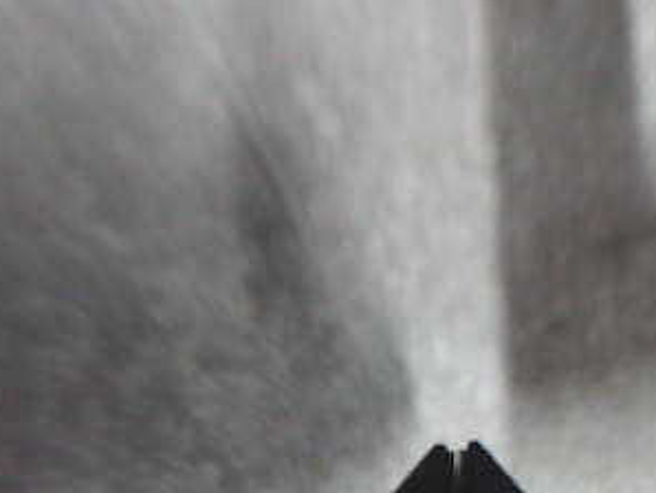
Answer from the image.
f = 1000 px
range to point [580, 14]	15.7 cm
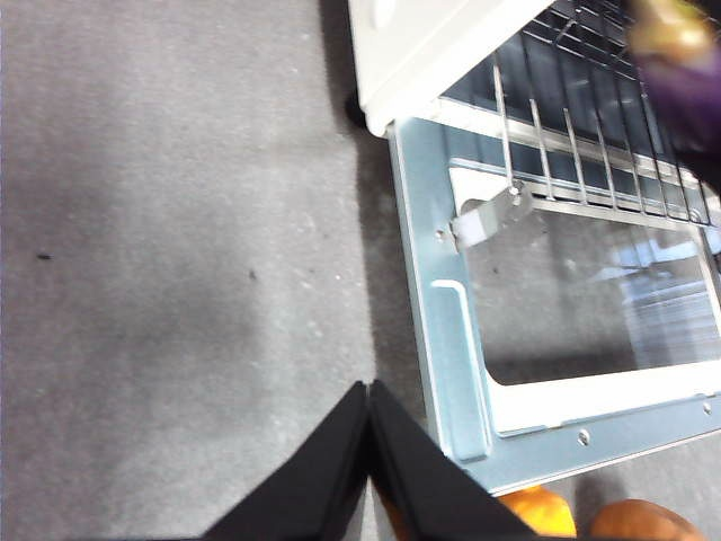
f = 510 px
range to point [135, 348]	18.6 cm
